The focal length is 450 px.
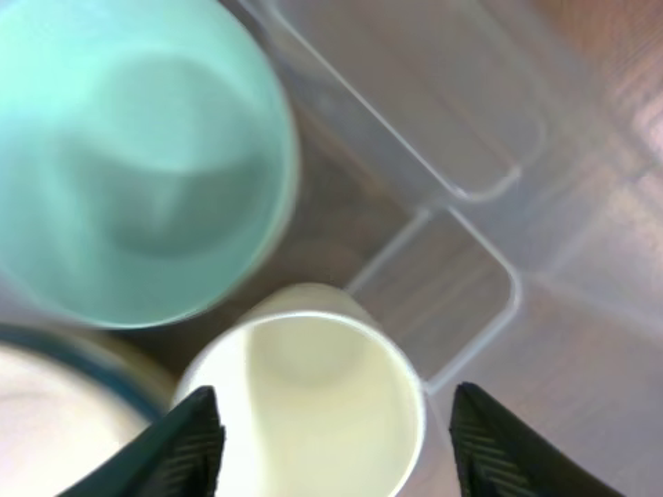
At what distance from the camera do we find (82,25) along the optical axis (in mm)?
166

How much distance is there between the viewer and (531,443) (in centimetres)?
6.6

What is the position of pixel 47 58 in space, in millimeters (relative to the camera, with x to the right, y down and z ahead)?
(-107, -71, 169)

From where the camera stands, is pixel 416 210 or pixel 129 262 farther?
pixel 416 210

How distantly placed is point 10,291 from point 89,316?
101 mm

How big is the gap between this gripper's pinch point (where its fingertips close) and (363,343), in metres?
0.125

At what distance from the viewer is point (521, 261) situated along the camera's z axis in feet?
0.738

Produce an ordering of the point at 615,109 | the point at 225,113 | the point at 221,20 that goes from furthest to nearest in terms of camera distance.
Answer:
the point at 615,109, the point at 225,113, the point at 221,20

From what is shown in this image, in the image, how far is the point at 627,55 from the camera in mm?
210

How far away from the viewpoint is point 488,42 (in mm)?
210

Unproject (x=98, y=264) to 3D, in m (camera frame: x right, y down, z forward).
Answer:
(-0.096, 0.007, 0.187)

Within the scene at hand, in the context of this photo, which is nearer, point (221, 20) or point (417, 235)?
point (221, 20)

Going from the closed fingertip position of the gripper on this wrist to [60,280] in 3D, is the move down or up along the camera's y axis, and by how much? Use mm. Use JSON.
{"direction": "up", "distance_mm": 22}

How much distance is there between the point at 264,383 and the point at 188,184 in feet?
0.322

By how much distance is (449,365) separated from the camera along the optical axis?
23.3 cm

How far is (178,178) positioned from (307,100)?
7.1cm

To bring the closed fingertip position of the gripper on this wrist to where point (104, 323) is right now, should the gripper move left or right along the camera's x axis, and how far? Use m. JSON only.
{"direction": "left", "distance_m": 0.081}

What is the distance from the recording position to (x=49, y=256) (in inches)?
6.86

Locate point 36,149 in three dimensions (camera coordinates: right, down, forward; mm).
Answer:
(-119, -40, 182)

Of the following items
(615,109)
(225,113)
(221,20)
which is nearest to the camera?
(221,20)

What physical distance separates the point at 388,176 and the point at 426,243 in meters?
0.039

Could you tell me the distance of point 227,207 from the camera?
0.653 feet

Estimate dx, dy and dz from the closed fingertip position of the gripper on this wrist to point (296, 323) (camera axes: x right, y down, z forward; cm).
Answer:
(-1.8, 0.3, 12.5)

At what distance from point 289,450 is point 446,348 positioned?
95 mm

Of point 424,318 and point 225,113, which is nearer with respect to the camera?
point 225,113

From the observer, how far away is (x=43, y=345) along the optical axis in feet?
0.530

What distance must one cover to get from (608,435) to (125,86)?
29.7 cm
